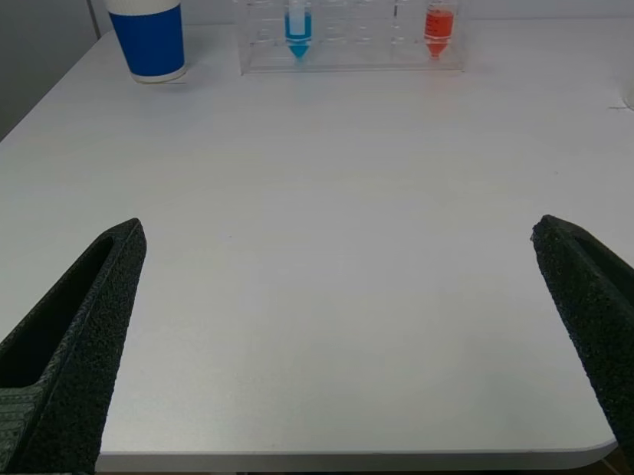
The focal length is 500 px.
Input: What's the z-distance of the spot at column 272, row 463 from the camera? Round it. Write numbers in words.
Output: twenty-one centimetres
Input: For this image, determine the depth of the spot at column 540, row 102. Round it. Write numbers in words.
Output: forty-six centimetres
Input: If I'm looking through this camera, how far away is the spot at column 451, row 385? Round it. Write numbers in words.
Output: twenty-three centimetres
